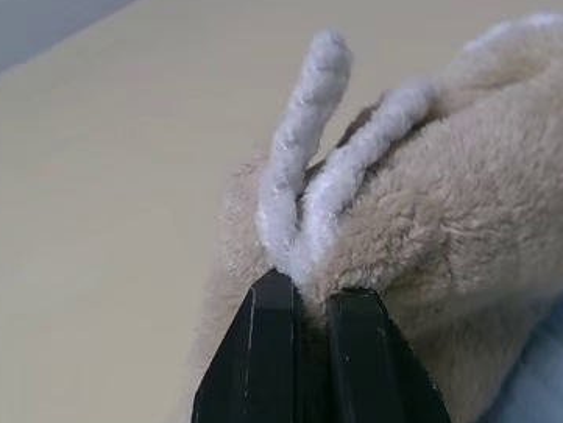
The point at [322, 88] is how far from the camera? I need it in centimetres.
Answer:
Around 13.7 centimetres.
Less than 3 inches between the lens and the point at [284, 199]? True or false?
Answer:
False.
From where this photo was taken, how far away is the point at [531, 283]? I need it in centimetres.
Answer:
It's about 13.4 centimetres away.
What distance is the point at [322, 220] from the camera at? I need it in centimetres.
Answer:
It's roughly 12.5 centimetres from the lens.
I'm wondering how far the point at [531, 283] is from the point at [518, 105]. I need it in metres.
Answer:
Looks like 0.038 metres.
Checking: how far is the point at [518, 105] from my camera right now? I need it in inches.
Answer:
Roughly 5.1 inches.
